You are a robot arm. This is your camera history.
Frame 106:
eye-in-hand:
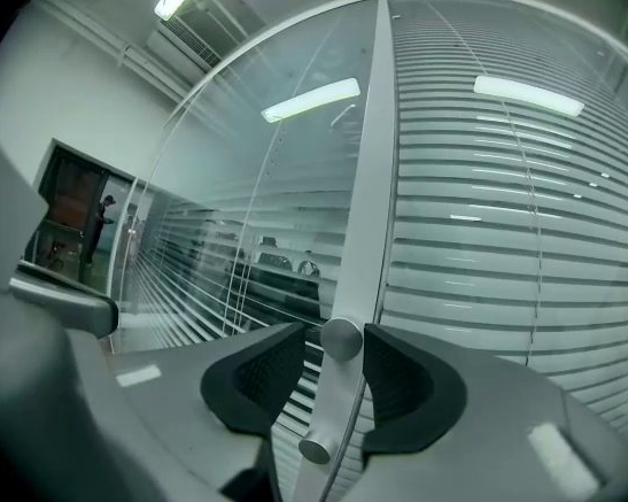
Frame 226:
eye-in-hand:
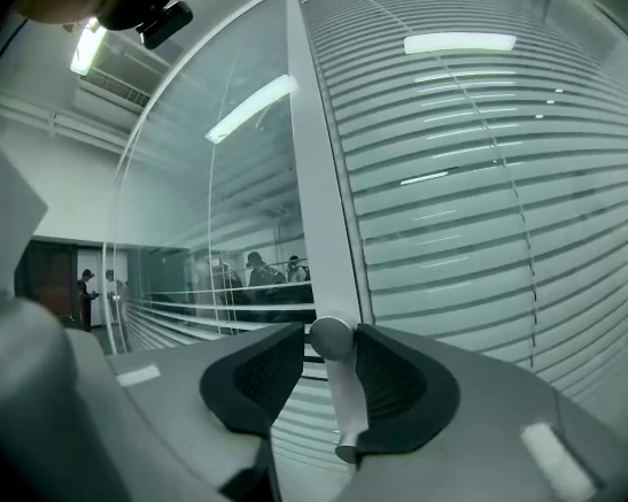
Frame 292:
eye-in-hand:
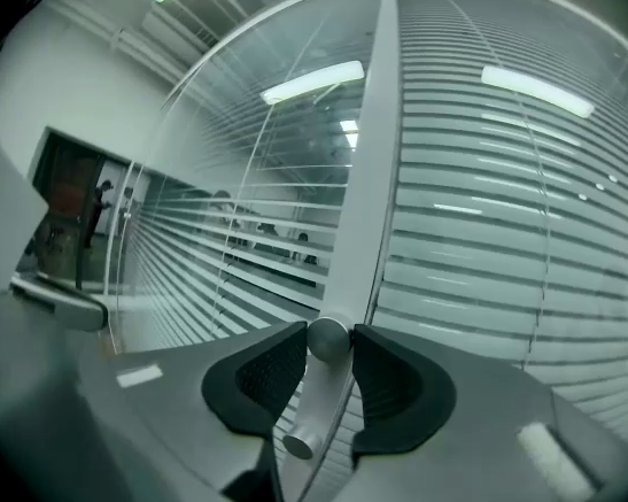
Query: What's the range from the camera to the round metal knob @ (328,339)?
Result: Approximately 4.0 inches.
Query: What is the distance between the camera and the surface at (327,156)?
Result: Approximately 7.0 inches.
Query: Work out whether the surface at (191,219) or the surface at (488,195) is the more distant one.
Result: The surface at (191,219).
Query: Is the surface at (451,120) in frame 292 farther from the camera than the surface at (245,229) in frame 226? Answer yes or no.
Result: No.
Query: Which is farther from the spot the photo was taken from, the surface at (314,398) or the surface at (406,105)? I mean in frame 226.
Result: The surface at (314,398).
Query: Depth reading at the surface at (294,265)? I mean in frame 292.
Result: Approximately 7.0 inches.
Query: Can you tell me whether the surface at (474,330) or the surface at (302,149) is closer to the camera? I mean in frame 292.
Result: The surface at (474,330).
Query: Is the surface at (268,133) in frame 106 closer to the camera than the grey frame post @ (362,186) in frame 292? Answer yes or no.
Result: No.
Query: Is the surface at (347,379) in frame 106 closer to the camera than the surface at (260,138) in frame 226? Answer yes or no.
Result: Yes.
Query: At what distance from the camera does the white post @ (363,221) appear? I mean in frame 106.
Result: Approximately 5.0 inches.
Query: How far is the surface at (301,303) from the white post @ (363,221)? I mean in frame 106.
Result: Approximately 4.3 inches.
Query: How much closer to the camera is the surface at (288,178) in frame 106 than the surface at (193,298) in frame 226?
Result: 1.7 inches.
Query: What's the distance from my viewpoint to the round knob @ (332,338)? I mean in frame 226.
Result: Approximately 4.6 inches.
